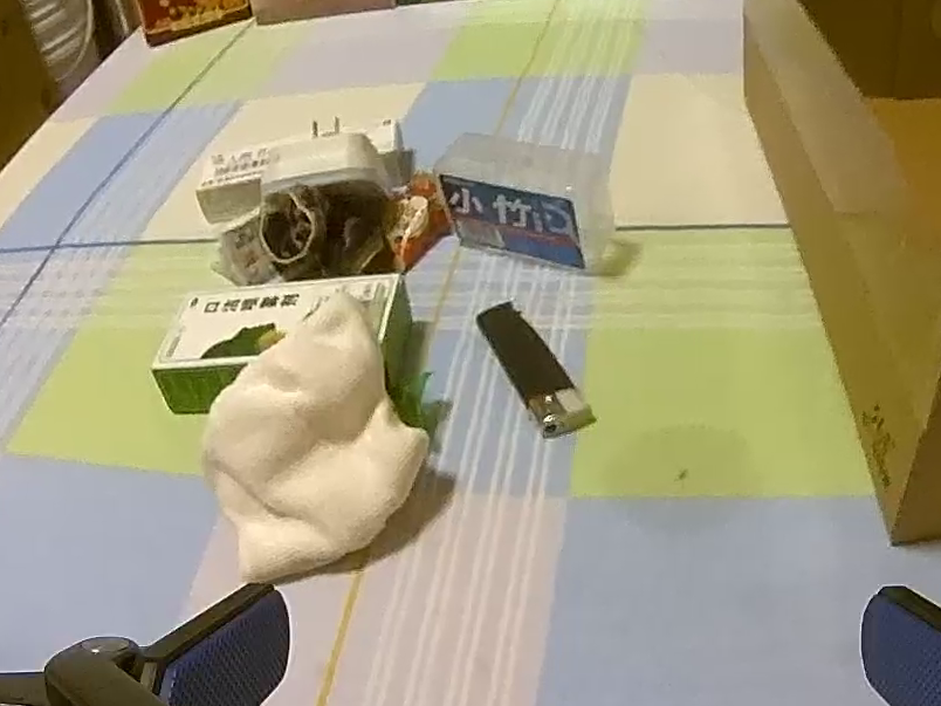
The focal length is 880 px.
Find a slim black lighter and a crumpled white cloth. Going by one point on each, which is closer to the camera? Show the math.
Slim black lighter: at (533, 364), depth ≈ 38.1 cm
Crumpled white cloth: at (310, 464), depth ≈ 31.7 cm
Compare the depths: 31.7 < 38.1
Answer: crumpled white cloth
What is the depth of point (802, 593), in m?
0.300
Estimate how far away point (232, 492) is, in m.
0.321
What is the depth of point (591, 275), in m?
0.434
